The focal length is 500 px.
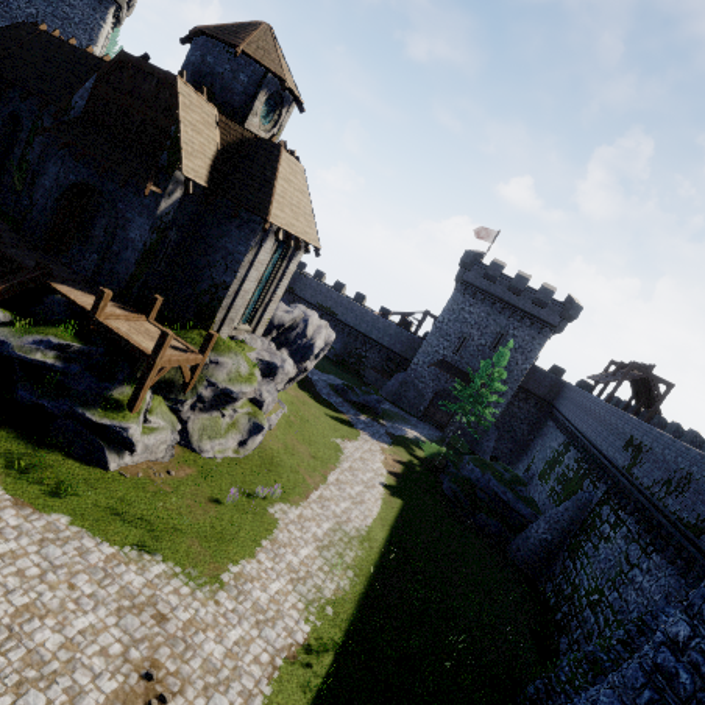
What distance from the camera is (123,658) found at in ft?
34.7

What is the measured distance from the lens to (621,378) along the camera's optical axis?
125ft

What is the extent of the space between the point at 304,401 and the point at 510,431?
1077 inches

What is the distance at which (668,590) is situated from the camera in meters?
17.7

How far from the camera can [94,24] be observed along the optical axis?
128 feet

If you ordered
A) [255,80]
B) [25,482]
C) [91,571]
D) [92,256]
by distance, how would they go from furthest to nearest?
1. [92,256]
2. [255,80]
3. [25,482]
4. [91,571]

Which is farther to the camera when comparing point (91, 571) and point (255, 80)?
point (255, 80)

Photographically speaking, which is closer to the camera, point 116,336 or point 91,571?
point 91,571

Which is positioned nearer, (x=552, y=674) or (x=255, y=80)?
(x=552, y=674)

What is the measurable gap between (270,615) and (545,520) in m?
20.1

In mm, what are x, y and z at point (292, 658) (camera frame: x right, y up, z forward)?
(-1664, -8292, 13327)

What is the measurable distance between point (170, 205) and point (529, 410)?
43174mm

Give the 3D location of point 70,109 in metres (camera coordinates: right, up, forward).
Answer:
(-11.99, 10.29, 20.21)

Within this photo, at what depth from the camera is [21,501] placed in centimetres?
1293

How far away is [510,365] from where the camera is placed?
165 ft

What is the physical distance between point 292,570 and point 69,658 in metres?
8.14

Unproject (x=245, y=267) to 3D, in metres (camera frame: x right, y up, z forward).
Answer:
(-4.89, 3.82, 22.20)

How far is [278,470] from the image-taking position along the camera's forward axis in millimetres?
23070

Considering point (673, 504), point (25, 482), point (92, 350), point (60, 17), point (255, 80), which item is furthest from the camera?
point (60, 17)

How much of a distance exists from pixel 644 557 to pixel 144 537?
1844 cm

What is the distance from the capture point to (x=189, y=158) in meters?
19.6

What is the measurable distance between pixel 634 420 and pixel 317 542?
1888 centimetres

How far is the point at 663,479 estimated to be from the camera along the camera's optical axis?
2133 centimetres
